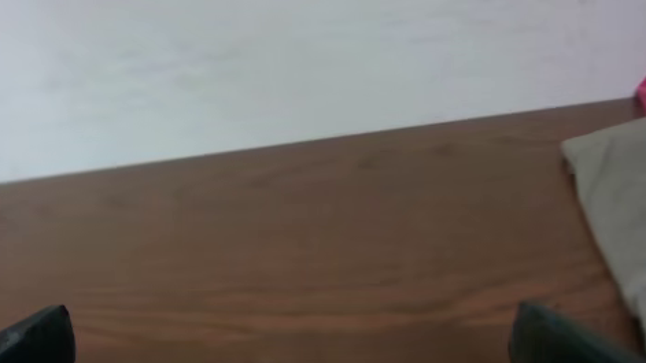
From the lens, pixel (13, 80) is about 58.5 cm away.
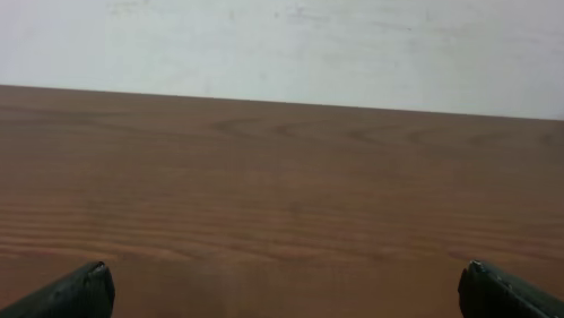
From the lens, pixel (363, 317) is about 28.5 cm away.
